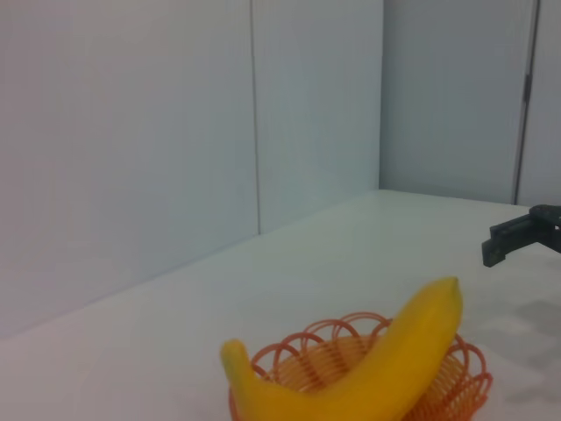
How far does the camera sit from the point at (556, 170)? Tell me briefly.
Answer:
I'd say 85.1 centimeters.
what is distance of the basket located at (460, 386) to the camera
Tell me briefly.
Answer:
Estimated at 34.0 centimeters.
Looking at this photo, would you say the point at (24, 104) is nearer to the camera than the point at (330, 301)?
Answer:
yes
